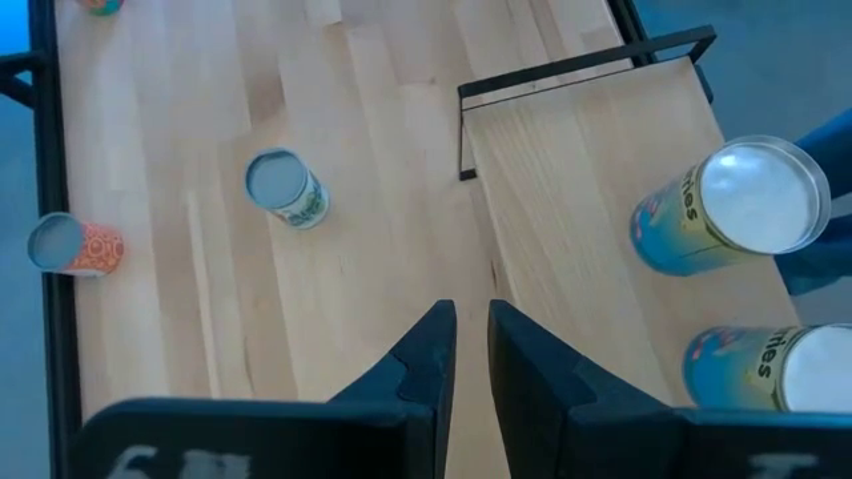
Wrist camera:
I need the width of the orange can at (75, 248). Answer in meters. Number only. 0.060
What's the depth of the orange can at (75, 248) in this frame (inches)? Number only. 18.0
